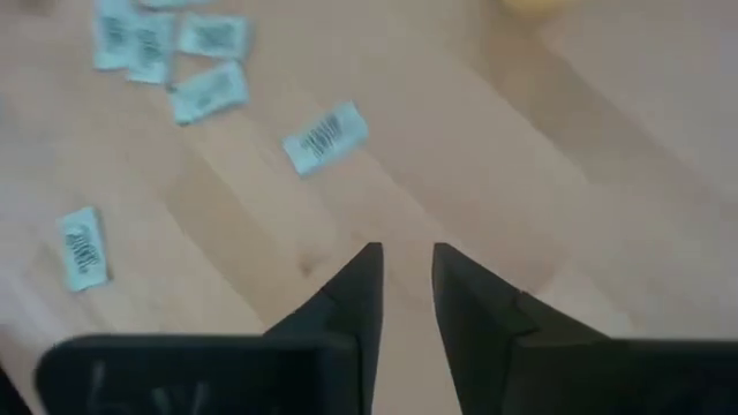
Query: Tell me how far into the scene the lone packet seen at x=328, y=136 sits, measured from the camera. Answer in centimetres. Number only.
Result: 27.4
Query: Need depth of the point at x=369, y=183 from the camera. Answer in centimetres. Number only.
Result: 26.7
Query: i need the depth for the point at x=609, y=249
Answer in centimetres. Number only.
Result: 24.1
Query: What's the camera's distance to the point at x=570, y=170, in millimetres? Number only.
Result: 249
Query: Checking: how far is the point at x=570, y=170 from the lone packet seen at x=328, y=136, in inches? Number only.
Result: 6.6
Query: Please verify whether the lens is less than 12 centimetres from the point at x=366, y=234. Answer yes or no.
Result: no
